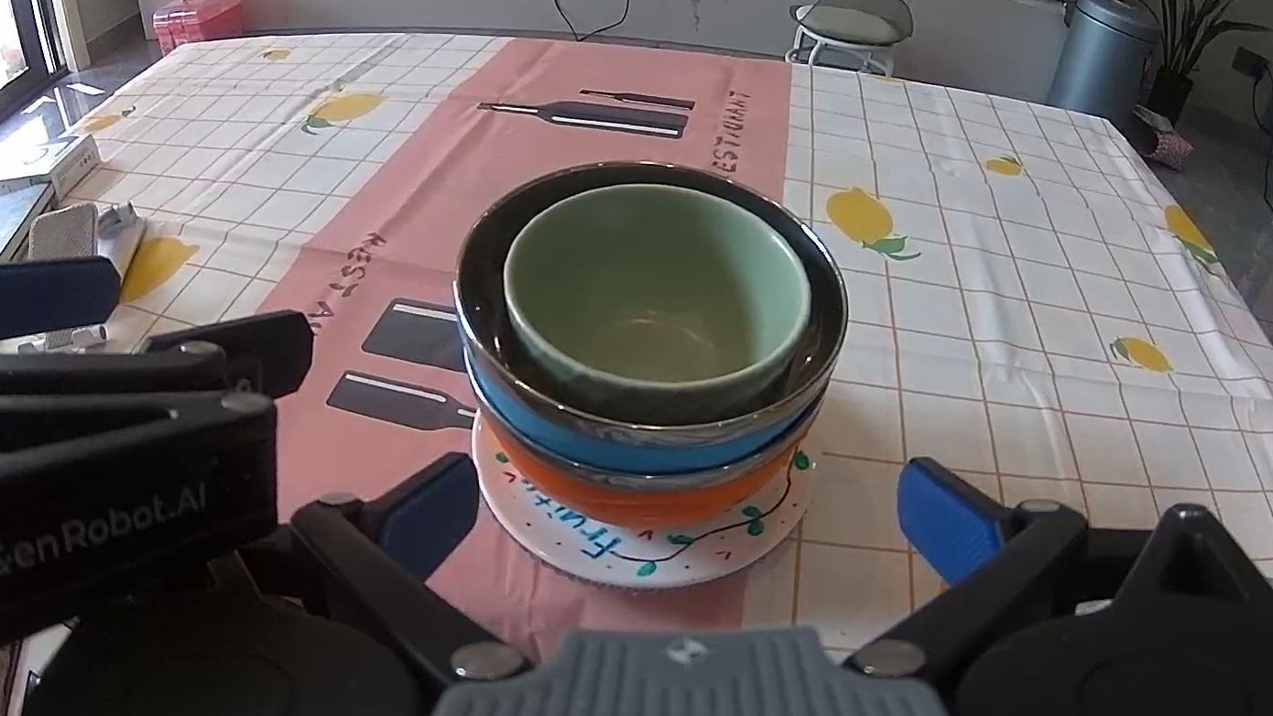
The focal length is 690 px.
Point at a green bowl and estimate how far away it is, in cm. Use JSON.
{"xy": [658, 304], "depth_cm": 25.6}
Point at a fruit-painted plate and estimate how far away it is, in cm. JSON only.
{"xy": [597, 552], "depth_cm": 24.8}
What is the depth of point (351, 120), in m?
0.52
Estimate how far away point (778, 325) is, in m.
0.23
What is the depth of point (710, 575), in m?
0.25
